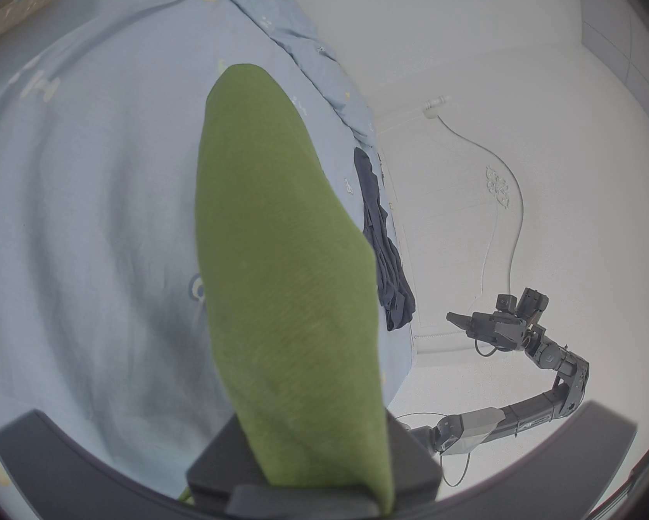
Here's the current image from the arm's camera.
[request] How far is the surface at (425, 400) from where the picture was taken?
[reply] 729 mm
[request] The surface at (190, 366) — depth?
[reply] 116 mm
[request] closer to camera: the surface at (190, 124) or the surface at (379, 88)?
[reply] the surface at (190, 124)
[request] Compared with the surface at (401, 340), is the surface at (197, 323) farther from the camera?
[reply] no
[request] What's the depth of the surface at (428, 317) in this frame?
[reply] 820 mm
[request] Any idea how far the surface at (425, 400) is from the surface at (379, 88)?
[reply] 2140 mm
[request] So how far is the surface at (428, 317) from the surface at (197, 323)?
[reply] 907 mm
